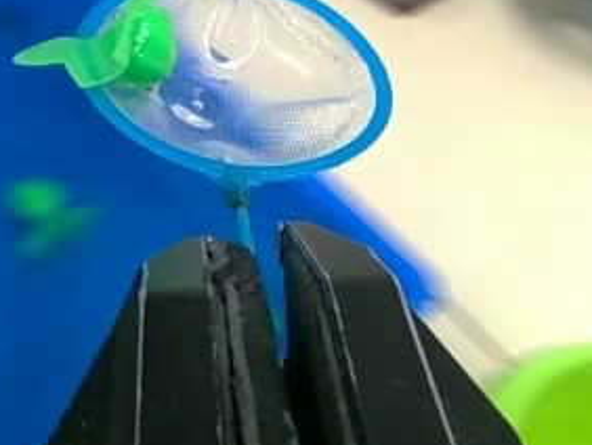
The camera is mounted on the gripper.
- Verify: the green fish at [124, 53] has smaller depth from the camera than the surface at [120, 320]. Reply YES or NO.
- NO
